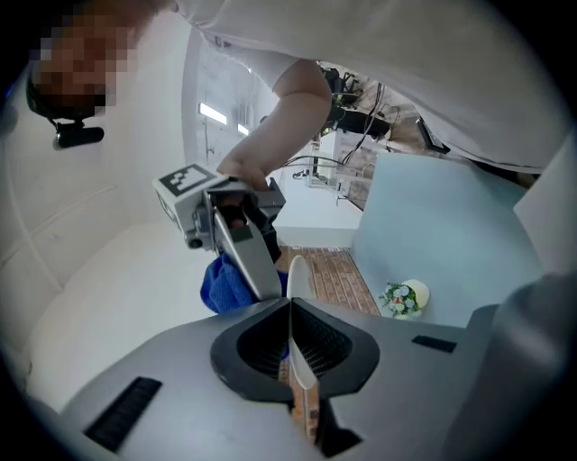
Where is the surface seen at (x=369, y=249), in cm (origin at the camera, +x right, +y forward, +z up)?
(53.0, 82.2, -11.8)

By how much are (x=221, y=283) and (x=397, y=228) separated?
2.548 feet

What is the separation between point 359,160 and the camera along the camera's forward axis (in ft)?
7.424

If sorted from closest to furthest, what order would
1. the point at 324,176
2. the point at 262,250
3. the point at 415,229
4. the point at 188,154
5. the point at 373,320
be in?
1. the point at 373,320
2. the point at 262,250
3. the point at 415,229
4. the point at 188,154
5. the point at 324,176

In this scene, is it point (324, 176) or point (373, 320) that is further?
point (324, 176)

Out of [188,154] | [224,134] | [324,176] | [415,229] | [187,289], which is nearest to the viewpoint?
[415,229]

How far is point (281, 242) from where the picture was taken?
113.8 cm

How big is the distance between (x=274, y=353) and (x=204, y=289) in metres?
0.090

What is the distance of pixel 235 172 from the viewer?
0.169m

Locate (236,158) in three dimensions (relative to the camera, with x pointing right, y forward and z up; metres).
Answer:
(-0.075, 0.177, 0.107)

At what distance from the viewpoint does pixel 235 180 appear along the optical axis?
0.146 m

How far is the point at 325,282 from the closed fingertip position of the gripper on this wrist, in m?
0.807

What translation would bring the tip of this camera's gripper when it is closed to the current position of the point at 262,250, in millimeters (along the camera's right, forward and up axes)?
(-31, 11, 36)

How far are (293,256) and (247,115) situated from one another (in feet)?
17.307

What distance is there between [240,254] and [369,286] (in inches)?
36.84

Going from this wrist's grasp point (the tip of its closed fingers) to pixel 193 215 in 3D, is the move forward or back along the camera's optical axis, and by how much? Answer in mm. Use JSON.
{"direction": "forward", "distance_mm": 23}

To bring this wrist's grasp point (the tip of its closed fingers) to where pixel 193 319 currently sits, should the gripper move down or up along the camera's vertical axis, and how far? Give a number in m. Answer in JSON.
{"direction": "down", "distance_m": 0.309}

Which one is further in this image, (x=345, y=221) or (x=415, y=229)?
(x=345, y=221)

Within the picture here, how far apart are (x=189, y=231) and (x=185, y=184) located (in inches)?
2.29

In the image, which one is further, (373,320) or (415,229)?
(415,229)

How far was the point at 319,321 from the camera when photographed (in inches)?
2.96

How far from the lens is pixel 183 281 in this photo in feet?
1.952

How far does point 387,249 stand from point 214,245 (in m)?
0.805

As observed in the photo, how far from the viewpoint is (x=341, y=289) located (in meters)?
0.787

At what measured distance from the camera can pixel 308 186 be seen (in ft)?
10.435

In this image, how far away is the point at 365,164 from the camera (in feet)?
6.818

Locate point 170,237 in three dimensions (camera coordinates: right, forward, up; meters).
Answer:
(-0.960, 0.914, -0.043)
